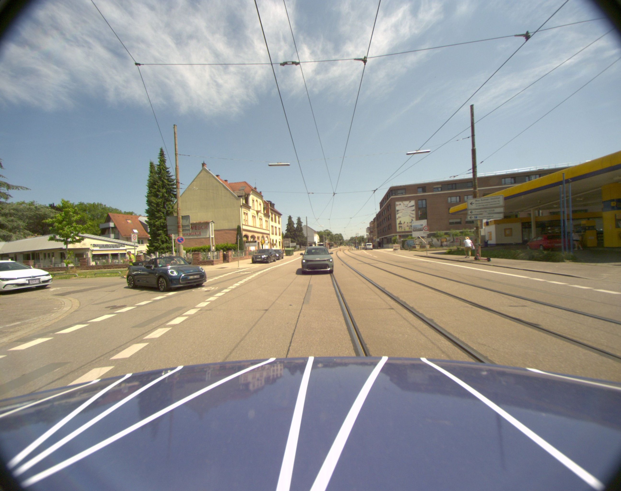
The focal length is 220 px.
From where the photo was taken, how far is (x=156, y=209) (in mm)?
35530

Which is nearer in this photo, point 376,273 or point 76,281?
point 376,273

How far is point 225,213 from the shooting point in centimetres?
3735

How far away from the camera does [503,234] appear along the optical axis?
93.2 feet

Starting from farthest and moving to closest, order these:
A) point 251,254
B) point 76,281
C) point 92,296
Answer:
point 251,254
point 76,281
point 92,296

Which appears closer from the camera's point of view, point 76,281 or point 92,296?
point 92,296

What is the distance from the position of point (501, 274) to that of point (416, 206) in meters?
55.1

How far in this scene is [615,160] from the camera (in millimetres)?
11111

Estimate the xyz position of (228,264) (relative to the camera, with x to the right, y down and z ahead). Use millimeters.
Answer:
(-9164, 1810, 24089)

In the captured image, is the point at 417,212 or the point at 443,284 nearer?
the point at 443,284

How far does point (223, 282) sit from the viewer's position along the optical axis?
37.2 feet

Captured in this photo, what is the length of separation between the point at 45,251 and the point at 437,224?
2943 inches

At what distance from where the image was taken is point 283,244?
64610mm

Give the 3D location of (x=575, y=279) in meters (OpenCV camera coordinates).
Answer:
(10.04, 1.19, 8.30)

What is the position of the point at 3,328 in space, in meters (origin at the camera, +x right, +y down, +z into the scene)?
(-7.40, 1.94, 5.24)

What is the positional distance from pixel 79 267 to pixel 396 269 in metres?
30.5

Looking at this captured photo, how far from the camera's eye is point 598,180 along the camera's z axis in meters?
13.9

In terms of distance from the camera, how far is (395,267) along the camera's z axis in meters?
14.2

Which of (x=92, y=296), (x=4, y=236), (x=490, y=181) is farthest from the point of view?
(x=490, y=181)

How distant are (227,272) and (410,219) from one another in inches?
2204

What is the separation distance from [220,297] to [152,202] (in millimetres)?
36919

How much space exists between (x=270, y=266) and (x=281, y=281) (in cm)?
1053

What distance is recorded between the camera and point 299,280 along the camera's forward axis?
35.5 feet
